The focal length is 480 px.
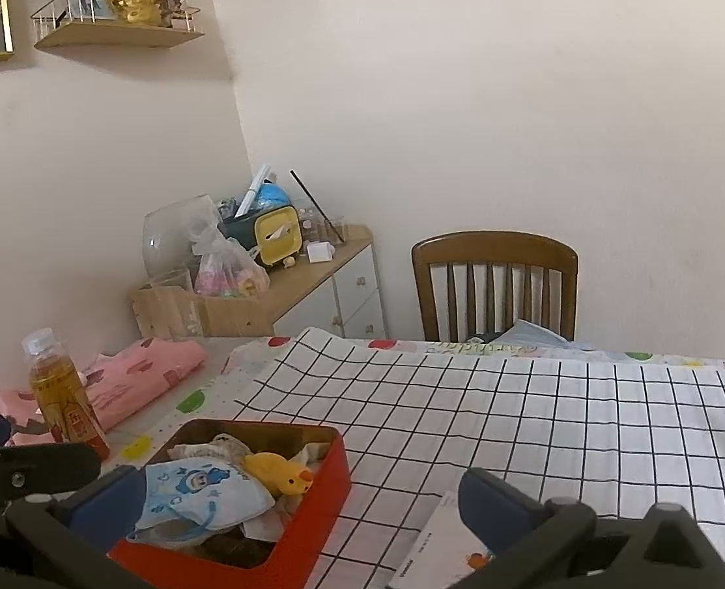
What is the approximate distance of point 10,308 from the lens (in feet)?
2.299

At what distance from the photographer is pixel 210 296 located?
907 millimetres

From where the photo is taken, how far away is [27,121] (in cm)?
72.7

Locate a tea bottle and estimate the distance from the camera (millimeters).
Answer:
[63, 399], 493 millimeters

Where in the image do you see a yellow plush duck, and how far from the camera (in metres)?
(277,475), 0.370 metres

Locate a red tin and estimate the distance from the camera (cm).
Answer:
[314,500], 36.5 cm

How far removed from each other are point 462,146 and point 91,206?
906 mm

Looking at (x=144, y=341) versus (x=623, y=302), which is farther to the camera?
(x=623, y=302)

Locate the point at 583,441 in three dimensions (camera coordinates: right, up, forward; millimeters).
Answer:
(234, -144, 453)

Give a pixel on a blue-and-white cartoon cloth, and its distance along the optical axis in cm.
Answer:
(199, 494), 34.7 cm

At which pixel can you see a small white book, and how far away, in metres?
[445, 545], 0.331 metres

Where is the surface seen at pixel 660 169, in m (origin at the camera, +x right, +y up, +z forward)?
(0.768, 0.343, 1.048)

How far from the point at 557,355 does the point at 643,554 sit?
0.610 m

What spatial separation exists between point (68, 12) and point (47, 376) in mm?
730

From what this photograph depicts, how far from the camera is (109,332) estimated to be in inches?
36.15

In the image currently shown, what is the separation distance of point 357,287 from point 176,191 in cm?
52.3

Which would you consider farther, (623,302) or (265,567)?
(623,302)

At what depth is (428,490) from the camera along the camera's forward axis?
1.403 ft

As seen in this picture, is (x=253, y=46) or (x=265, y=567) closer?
(x=265, y=567)

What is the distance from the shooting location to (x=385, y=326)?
1.479 meters

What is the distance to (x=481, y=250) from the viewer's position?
3.974ft

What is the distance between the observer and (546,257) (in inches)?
43.32
